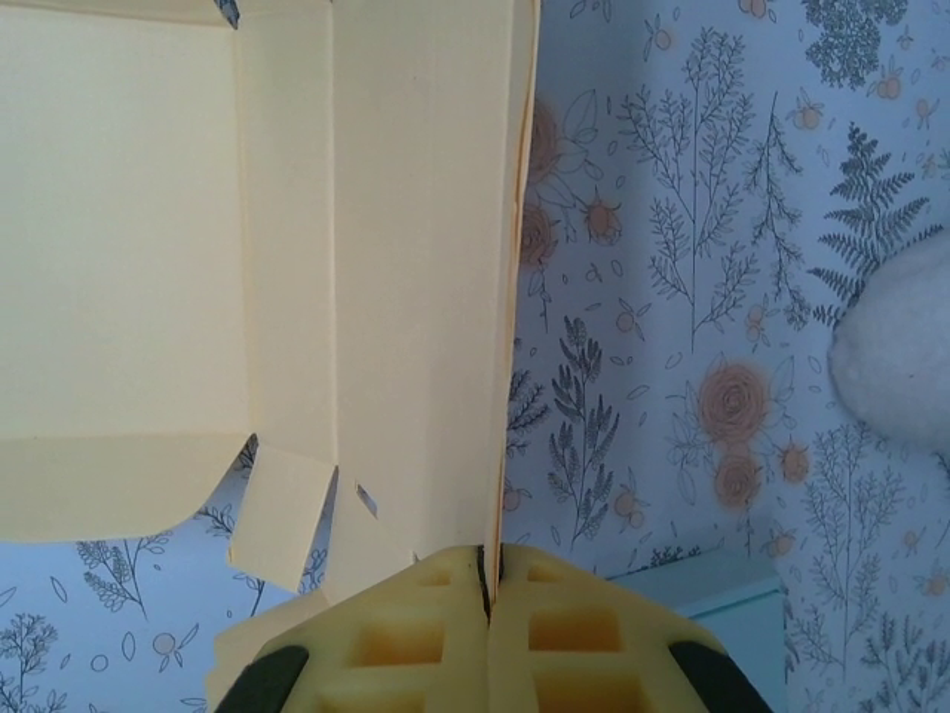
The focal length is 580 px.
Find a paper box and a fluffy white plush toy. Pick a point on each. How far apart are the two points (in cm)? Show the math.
Paper box: at (261, 222), depth ≈ 20.0 cm
Fluffy white plush toy: at (888, 357), depth ≈ 26.5 cm
Offset across the image ≈ 26.8 cm
Depth offset = 26.5 − 20.0 = 6.5 cm
Total distance = √(offset across the image² + depth offset²) = √(26.8² + 6.5²) = 27.6 cm
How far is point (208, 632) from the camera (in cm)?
23.1
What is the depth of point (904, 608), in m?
0.353
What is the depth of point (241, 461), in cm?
22.7
